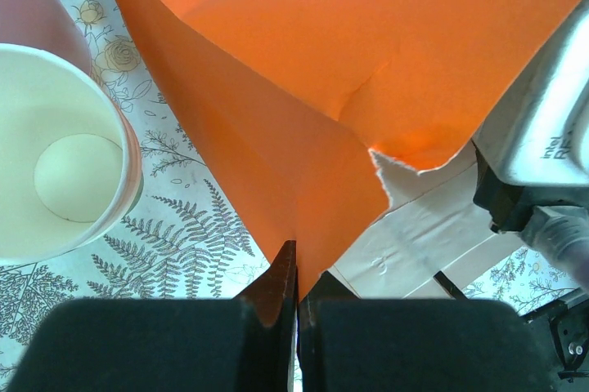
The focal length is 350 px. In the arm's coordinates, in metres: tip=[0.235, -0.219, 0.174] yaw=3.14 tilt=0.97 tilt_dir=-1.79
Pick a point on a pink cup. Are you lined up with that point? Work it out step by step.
Pink cup: at (32, 24)
Spot straight below the gripper: (244, 232)
Gap right in the image: about -0.130 m
Gap up in the image: about 0.117 m
Image right, in the arm's axes = (cos(yaw), sin(yaw)) = (cos(3.14), sin(3.14)) = (-1.000, 0.002)
Image up, in the arm's axes = (-sin(yaw), cos(yaw)) = (-0.002, -1.000)
Move = gap right * image right + gap up * image up = -0.130 * (-1.000, 0.002) + 0.117 * (-0.002, -1.000) = (0.130, -0.117) m
Goal = tip + move = (0.235, -0.219) + (0.130, -0.117) = (0.365, -0.336) m
Distance to move = sqrt(0.130^2 + (-0.117)^2) = 0.175 m
Lined up (within 0.02 m)? 0.175 >= 0.02, so no
